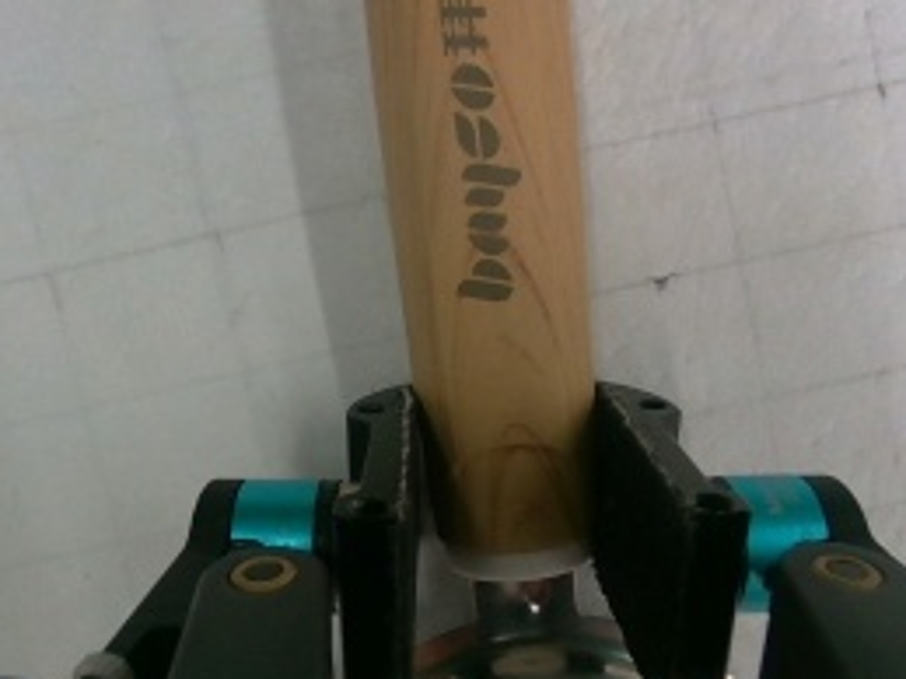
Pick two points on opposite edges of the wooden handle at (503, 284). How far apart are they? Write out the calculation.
Real span: about 1.9 cm
Endpoints: (403, 292), (581, 278)
Span in the image = sqrt((581 - 403)^2 + (292 - 278)^2) = 179 px
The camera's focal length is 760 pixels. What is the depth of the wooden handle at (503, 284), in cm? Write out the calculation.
Depth = focal length * real span / span in the image = 760 * 1.9 / 179 = 8.1 cm
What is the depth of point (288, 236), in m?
0.107
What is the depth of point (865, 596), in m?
0.061
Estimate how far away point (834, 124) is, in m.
0.106
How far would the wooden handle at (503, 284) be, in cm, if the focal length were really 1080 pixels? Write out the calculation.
Depth = focal length * real span / span in the image = 1080 * 1.9 / 179 = 11.5 cm
